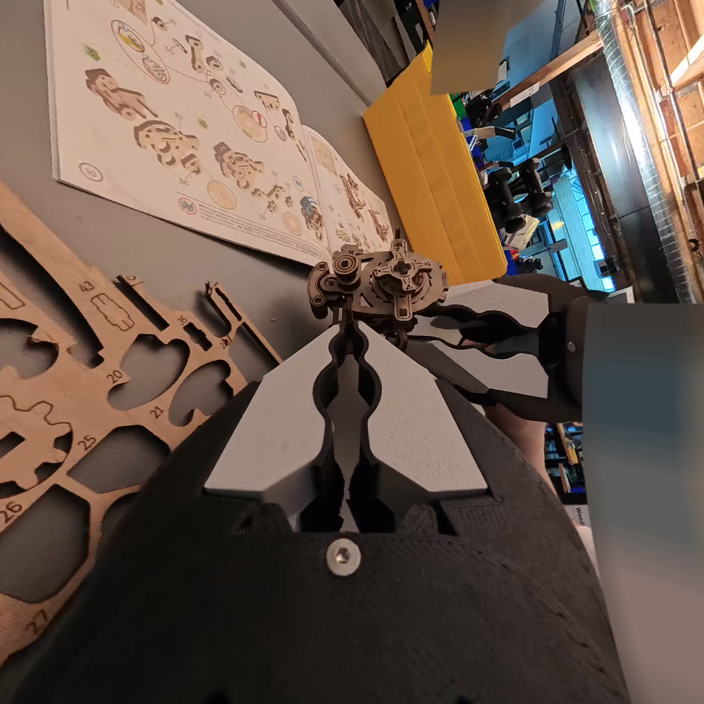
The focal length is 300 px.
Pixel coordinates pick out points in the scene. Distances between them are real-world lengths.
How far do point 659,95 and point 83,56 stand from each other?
22.129ft

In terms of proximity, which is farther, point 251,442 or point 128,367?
point 128,367

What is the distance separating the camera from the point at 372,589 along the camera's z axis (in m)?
0.047

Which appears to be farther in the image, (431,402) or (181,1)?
(181,1)

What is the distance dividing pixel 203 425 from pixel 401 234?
38.6 centimetres

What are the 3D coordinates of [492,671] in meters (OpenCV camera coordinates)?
(0.019, 0.042, 0.039)

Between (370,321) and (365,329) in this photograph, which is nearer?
(365,329)

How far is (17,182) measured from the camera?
8.6cm

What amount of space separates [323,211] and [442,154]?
0.739 feet

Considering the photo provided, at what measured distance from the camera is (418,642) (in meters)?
0.041

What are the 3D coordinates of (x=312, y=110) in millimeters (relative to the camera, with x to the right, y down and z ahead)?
(-37, -223, 273)

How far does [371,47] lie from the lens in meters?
4.080

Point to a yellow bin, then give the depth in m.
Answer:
(438,171), 0.369 m

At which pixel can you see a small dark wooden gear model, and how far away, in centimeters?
(384, 289), 14.7 centimeters

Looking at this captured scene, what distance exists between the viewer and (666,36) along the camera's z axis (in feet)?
12.875

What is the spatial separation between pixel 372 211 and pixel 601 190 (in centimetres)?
662.0

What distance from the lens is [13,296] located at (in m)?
0.076

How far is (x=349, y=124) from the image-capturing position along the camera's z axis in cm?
34.9

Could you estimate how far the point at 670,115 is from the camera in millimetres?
4053
